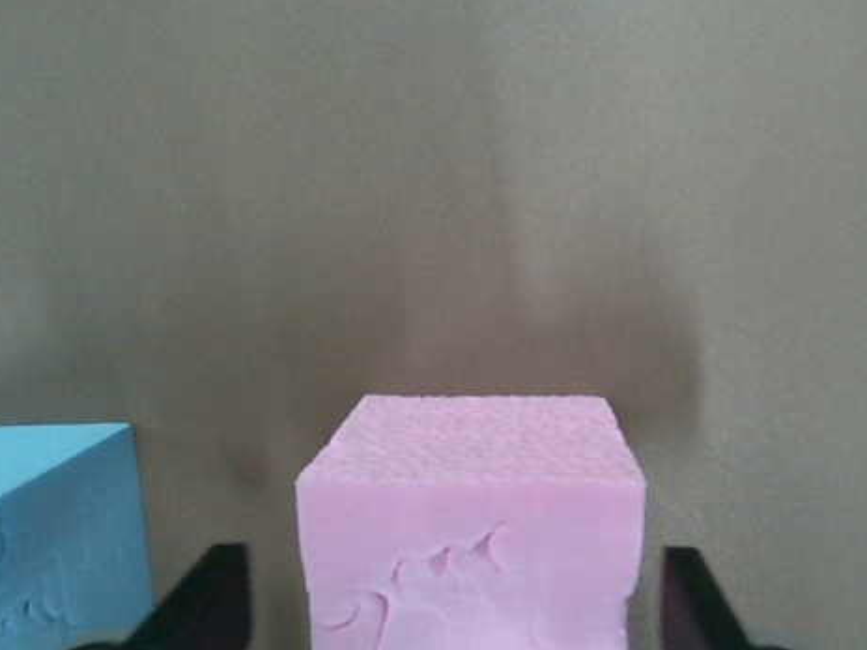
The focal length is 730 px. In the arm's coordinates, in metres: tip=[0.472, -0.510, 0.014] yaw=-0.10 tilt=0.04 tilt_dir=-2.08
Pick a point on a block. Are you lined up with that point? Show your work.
Block: at (471, 527)
Going straight down, the gripper lands at: (455, 590)
Gap right in the picture ≈ 0.007 m
Gap up in the picture ≈ 0.032 m
Picture right, in the arm's axes = (cos(yaw), sin(yaw)) = (cos(-0.10), sin(-0.10)) = (0.995, -0.100)
Picture up, in the arm's axes = (-sin(yaw), cos(yaw)) = (0.100, 0.995)
Move = gap right · picture right + gap up · picture up = 0.007 · (0.995, -0.100) + 0.032 · (0.100, 0.995) = (0.010, 0.031) m
Goal = tip + move = (0.472, -0.510) + (0.010, 0.031) = (0.482, -0.479) m
Length of the move = √(0.010² + 0.031²) = 0.033 m
Lined up (within 0.02 m)? 0.033 ≥ 0.02, so no
